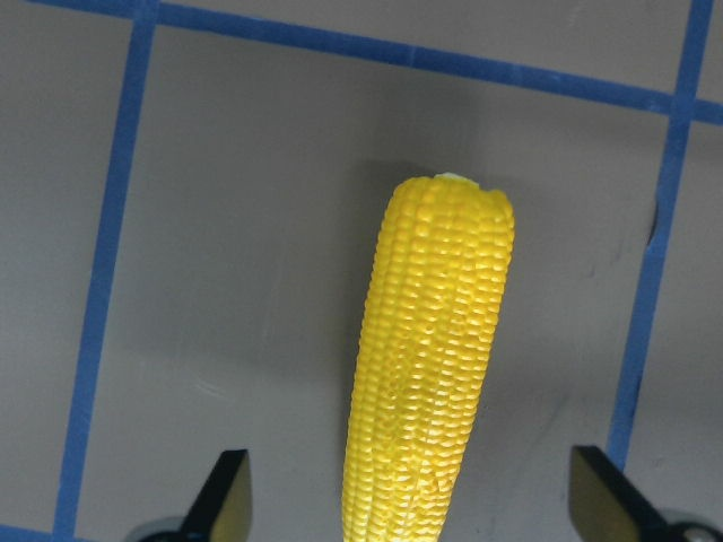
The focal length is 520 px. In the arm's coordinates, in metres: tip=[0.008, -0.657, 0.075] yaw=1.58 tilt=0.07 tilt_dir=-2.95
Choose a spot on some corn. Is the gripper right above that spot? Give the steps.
Corn: pixel (435, 361)
Where the gripper would land: (399, 428)
Error right in the image ≈ 0.013 m
Error up in the image ≈ 0.025 m
Image right, in the arm's axes = (cos(yaw), sin(yaw)) = (cos(1.58), sin(1.58)) = (-0.009, 1.000)
Image up, in the arm's axes = (-sin(yaw), cos(yaw)) = (-1.000, -0.009)
Move = error right * image right + error up * image up = 0.013 * (-0.009, 1.000) + 0.025 * (-1.000, -0.009) = (-0.025, 0.013) m
Goal = tip + move = (0.008, -0.657) + (-0.025, 0.013) = (-0.017, -0.644) m
Distance to move = sqrt((-0.025)^2 + 0.013^2) = 0.028 m
Lined up (within 0.02 m)? 0.028 >= 0.02, so no
